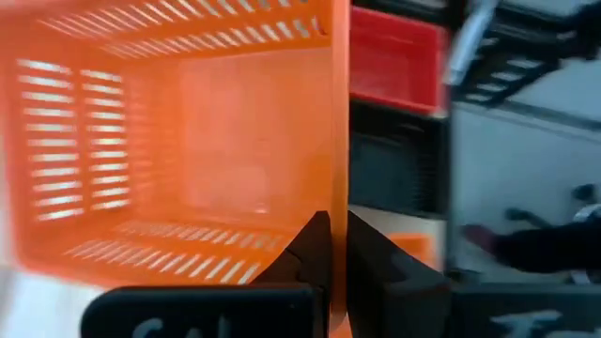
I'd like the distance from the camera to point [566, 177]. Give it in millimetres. 1403 mm.
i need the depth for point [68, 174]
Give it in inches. 7 in.
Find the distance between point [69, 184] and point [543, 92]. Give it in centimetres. 198 cm.
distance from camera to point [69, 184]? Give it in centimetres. 19 cm.
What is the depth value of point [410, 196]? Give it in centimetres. 39 cm.
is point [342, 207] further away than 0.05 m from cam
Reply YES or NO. YES.
